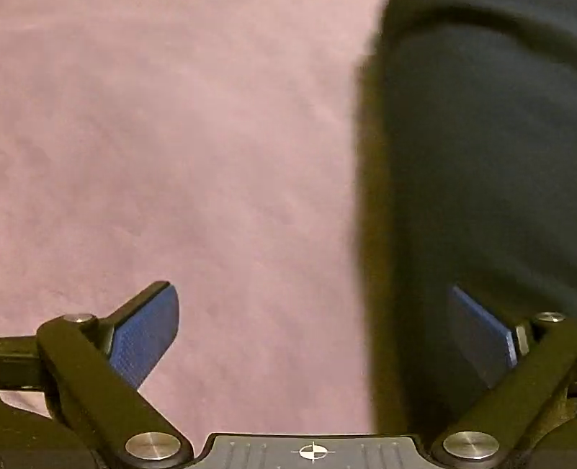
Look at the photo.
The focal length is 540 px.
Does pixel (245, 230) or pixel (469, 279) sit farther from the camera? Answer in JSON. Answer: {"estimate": "pixel (245, 230)"}
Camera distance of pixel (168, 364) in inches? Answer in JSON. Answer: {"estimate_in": 10}
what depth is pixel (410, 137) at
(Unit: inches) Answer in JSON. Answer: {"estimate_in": 11}
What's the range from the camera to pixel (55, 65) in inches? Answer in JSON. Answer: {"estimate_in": 15}
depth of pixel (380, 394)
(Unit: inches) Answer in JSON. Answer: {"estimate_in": 10}
